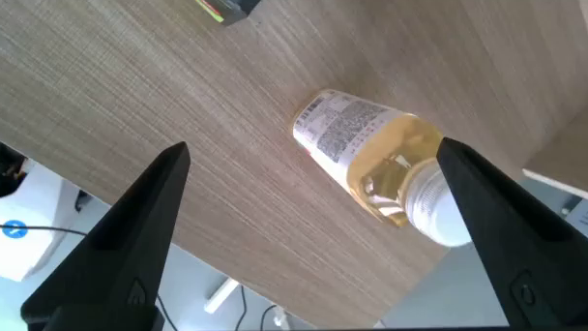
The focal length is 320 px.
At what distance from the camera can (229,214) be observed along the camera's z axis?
0.29 m

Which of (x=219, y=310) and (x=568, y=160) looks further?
(x=219, y=310)

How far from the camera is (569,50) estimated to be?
1.158ft

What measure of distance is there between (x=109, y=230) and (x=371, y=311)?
0.38 m

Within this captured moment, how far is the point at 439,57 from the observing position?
307 millimetres

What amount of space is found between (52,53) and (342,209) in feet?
0.90

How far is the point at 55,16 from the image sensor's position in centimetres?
20.7

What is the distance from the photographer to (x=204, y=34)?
23.8cm

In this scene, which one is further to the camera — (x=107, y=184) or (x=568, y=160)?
(x=568, y=160)

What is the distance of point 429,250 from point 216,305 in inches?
40.00

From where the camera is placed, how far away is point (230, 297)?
1237mm

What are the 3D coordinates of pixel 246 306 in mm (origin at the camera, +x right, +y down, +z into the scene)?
(-196, 573, 1274)

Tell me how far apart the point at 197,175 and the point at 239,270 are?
109mm

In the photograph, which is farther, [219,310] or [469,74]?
[219,310]

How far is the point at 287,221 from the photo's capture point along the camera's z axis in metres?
0.31

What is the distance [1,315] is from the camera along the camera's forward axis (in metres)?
0.95

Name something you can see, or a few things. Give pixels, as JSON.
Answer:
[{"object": "white cap", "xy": [438, 206]}]

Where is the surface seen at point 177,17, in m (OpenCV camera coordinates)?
(-0.086, -0.108, 0.229)
